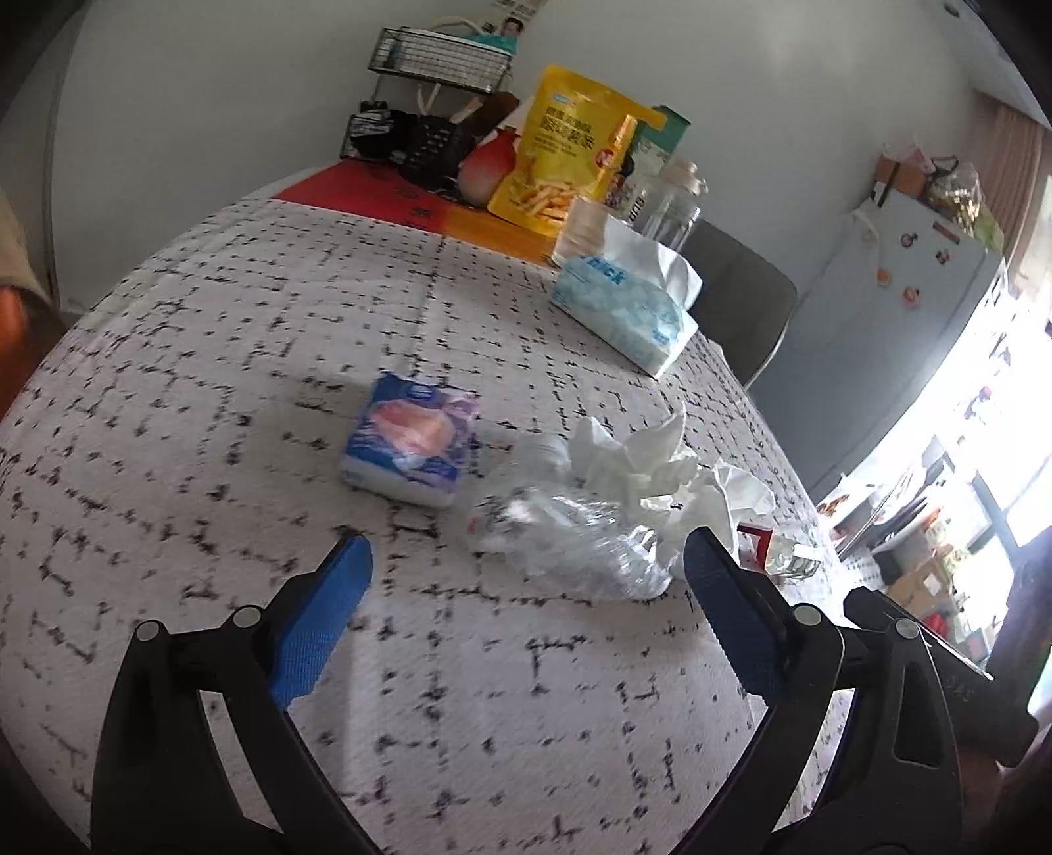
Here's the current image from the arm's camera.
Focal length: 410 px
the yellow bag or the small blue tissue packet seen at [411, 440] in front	the small blue tissue packet
